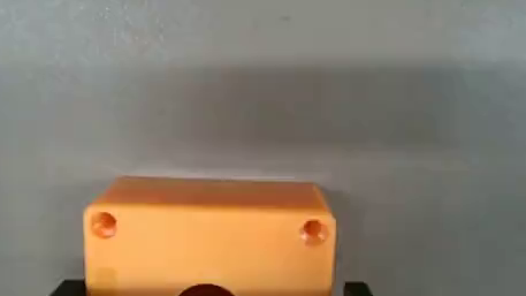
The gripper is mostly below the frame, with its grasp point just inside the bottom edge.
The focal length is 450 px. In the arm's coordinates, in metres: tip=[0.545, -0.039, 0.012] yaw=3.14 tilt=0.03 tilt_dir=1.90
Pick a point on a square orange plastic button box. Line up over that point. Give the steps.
Square orange plastic button box: at (210, 273)
Going straight down, the gripper lands at: (217, 289)
Offset right in the image ≈ -0.001 m
Offset up in the image ≈ 0.014 m
Image right, in the arm's axes = (cos(yaw), sin(yaw)) = (cos(3.14), sin(3.14)) = (-1.000, 0.002)
Image up, in the arm's axes = (-sin(yaw), cos(yaw)) = (-0.002, -1.000)
Move = offset right × image right + offset up × image up = -0.001 × (-1.000, 0.002) + 0.014 × (-0.002, -1.000) = (0.001, -0.014) m
Goal = tip + move = (0.545, -0.039) + (0.001, -0.014) = (0.546, -0.053) m
Length of the move = √(0.001² + (-0.014)²) = 0.014 m
Already lined up (within 0.02 m)? 0.014 < 0.02, so yes
